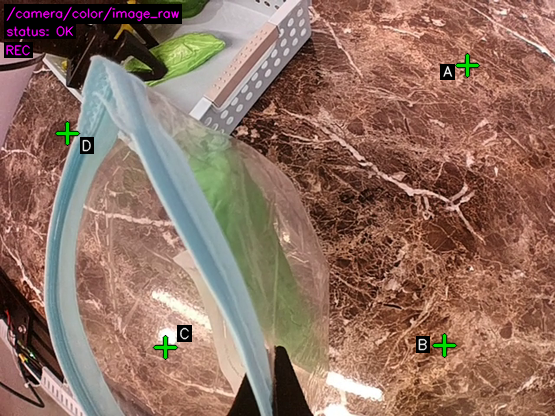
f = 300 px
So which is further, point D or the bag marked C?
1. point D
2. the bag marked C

1.

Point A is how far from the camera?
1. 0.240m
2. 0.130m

1.

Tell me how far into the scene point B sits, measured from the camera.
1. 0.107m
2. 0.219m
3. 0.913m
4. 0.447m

2.

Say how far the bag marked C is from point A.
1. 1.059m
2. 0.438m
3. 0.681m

2.

